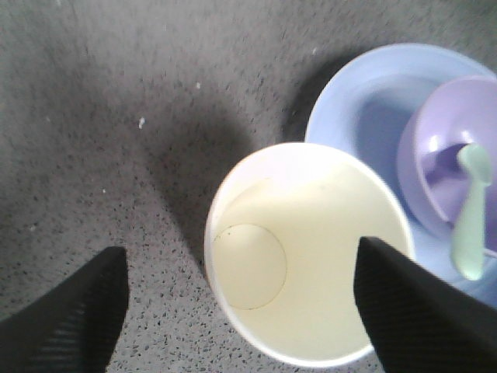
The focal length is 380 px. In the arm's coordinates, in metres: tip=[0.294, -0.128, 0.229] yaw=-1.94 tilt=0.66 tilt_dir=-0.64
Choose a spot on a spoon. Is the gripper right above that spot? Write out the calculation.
Spoon: pixel (474, 159)
Where the gripper would land: (222, 266)
Gap right in the image: about 0.223 m
Gap up in the image: about 0.088 m
Image right, in the arm's axes = (cos(yaw), sin(yaw)) = (cos(-1.94), sin(-1.94)) = (-0.361, -0.933)
Image up, in the arm's axes = (-sin(yaw), cos(yaw)) = (0.933, -0.361)
Move = gap right * image right + gap up * image up = 0.223 * (-0.361, -0.933) + 0.088 * (0.933, -0.361) = (0.002, -0.240) m
Goal = tip + move = (0.294, -0.128) + (0.002, -0.240) = (0.296, -0.368) m
Length of the move = sqrt(0.002^2 + (-0.240)^2) = 0.240 m
Lined up (within 0.02 m)? 0.240 >= 0.02, so no
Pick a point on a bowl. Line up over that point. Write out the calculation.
Bowl: pixel (293, 207)
Where the gripper would land: (222, 266)
Gap right in the image: about 0.049 m
Gap up in the image: about 0.033 m
Image right, in the arm's axes = (cos(yaw), sin(yaw)) = (cos(-1.94), sin(-1.94)) = (-0.361, -0.933)
Image up, in the arm's axes = (-sin(yaw), cos(yaw)) = (0.933, -0.361)
Move = gap right * image right + gap up * image up = 0.049 * (-0.361, -0.933) + 0.033 * (0.933, -0.361) = (0.013, -0.058) m
Goal = tip + move = (0.294, -0.128) + (0.013, -0.058) = (0.307, -0.186) m
Length of the move = sqrt(0.013^2 + (-0.058)^2) = 0.059 m
Lined up before the move (within 0.02 m)? 0.059 >= 0.02, so no
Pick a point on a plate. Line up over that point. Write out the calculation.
Plate: pixel (363, 110)
Where the gripper would land: (222, 266)
Gap right in the image: about 0.133 m
Gap up in the image: about 0.125 m
Image right, in the arm's axes = (cos(yaw), sin(yaw)) = (cos(-1.94), sin(-1.94)) = (-0.361, -0.933)
Image up, in the arm's axes = (-sin(yaw), cos(yaw)) = (0.933, -0.361)
Move = gap right * image right + gap up * image up = 0.133 * (-0.361, -0.933) + 0.125 * (0.933, -0.361) = (0.069, -0.169) m
Goal = tip + move = (0.294, -0.128) + (0.069, -0.169) = (0.363, -0.297) m
Length of the move = sqrt(0.069^2 + (-0.169)^2) = 0.183 m
Lined up before the move (within 0.02 m)? 0.183 >= 0.02, so no
